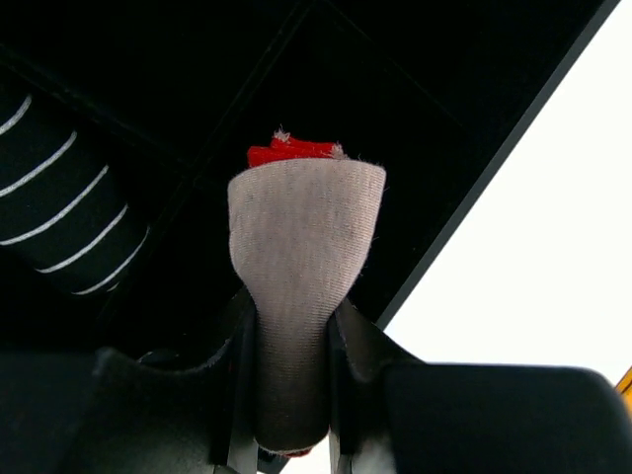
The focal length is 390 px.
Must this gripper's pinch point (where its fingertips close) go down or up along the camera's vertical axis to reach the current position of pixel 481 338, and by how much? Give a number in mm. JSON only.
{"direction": "down", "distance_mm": 48}

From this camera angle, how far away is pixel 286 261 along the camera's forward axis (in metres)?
0.11

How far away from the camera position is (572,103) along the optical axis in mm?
228

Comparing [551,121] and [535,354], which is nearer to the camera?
[551,121]

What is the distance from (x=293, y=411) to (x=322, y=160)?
67mm

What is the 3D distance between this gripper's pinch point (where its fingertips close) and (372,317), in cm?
3.1

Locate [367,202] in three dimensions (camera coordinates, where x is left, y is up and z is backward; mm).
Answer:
(-15, 10, -110)

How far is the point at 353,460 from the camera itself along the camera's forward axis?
2.87 inches

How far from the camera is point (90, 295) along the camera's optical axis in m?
0.16

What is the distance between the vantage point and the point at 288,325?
104 millimetres

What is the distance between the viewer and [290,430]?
0.329 ft

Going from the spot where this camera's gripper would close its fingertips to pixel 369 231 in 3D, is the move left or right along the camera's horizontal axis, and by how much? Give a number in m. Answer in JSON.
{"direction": "right", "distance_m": 0.022}

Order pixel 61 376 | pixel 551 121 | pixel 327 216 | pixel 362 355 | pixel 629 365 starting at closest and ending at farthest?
pixel 61 376
pixel 362 355
pixel 327 216
pixel 551 121
pixel 629 365

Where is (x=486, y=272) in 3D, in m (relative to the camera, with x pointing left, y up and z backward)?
(-0.109, -0.021, -0.243)

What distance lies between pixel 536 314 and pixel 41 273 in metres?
0.28

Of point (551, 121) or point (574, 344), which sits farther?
point (574, 344)

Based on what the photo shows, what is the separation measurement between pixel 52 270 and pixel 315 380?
11.8 cm

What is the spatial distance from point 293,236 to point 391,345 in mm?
39

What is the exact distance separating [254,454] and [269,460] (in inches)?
2.18

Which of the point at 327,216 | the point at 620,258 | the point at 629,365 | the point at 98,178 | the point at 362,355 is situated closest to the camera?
the point at 362,355

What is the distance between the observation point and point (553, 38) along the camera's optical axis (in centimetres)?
14.6

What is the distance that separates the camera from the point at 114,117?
132 mm

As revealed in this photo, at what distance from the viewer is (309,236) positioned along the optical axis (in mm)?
106

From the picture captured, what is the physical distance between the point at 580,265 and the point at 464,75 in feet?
0.53

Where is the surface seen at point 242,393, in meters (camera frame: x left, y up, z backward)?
(0.017, -0.035, -0.088)

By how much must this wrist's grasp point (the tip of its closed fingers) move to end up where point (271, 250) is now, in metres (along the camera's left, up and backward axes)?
(0.006, 0.015, 0.042)

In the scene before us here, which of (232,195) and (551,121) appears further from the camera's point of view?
(551,121)
